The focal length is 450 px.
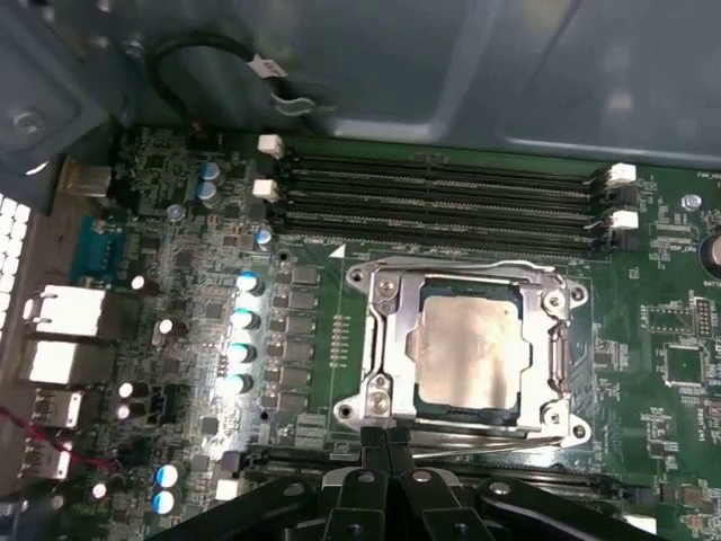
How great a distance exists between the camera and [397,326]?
18.0 centimetres

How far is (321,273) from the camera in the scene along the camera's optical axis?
0.190m

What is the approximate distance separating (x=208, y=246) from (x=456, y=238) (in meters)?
0.107

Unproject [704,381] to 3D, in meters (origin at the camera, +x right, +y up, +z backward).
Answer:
(0.144, -0.044, -0.183)

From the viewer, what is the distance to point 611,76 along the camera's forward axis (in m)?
0.151

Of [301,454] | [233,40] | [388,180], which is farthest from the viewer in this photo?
[388,180]

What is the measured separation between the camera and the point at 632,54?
0.460ft

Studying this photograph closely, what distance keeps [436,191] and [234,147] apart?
0.093 m

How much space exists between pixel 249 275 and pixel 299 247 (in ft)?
0.082

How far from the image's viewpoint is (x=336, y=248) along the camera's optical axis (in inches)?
7.59

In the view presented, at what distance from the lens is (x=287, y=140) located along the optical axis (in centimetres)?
20.1

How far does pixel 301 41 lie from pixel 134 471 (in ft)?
0.567

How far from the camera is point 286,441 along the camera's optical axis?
17.7 centimetres

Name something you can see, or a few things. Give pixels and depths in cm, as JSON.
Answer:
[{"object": "cpu cover", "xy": [552, 327], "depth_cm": 18.1}, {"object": "silvery cpu", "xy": [472, 353], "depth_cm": 17.7}]

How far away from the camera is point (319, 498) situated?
0.353ft

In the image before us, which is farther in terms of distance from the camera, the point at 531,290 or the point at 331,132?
the point at 331,132

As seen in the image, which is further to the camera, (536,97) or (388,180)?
(388,180)

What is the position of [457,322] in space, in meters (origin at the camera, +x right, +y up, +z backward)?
(0.040, -0.019, -0.179)
